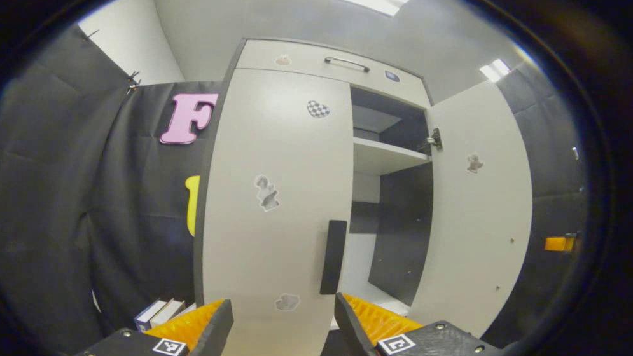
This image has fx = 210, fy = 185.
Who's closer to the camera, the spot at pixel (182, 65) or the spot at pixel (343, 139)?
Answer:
The spot at pixel (343, 139).
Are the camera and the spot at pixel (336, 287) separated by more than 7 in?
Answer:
Yes.
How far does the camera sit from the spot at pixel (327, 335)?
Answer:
Approximately 11.9 in.
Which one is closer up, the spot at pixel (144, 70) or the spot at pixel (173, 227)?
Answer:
The spot at pixel (173, 227).
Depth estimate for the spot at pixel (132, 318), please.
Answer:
Approximately 16.1 in.
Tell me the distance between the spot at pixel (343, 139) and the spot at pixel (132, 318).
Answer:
Approximately 47.9 in.
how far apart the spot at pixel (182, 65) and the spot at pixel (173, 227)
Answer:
Approximately 95.8 in.
